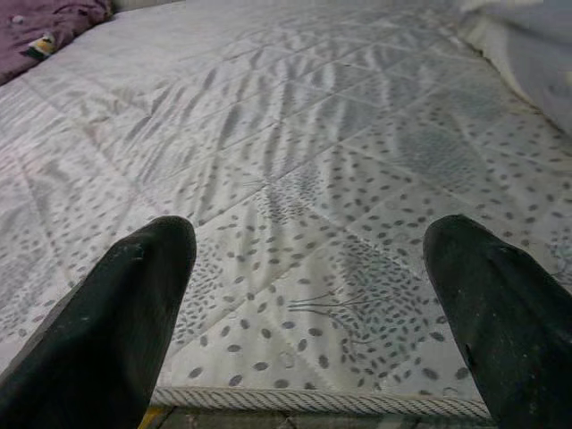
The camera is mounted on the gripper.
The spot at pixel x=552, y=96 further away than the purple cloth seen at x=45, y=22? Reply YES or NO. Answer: NO
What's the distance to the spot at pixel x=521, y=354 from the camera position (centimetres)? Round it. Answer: Around 6 centimetres.
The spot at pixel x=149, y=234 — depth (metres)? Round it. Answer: I'd say 0.08 metres.
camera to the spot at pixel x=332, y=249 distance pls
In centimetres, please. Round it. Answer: About 28 centimetres.
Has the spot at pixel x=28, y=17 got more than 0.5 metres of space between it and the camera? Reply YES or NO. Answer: YES
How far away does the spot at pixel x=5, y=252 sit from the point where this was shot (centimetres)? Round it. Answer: About 35 centimetres from the camera.
